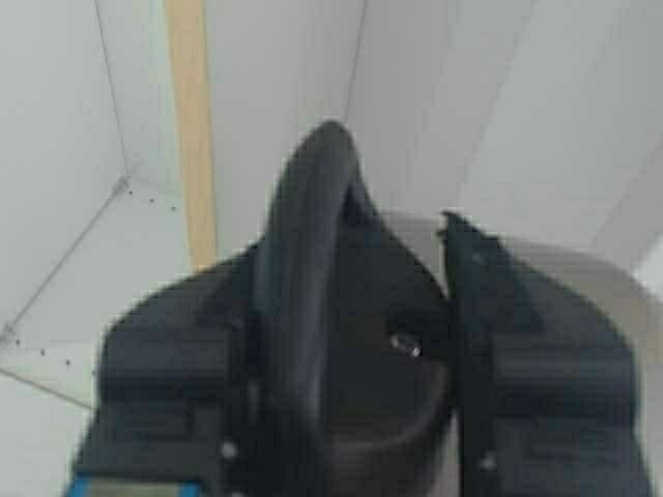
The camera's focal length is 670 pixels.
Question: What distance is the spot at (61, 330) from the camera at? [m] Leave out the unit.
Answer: 0.680

